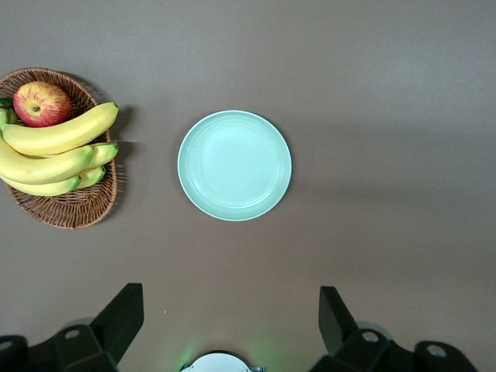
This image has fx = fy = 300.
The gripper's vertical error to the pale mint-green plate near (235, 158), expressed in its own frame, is 8.4 centimeters up.
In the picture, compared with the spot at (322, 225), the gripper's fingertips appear lower.
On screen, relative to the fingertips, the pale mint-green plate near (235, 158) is higher.
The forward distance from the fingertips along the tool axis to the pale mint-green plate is 38.4 centimeters.
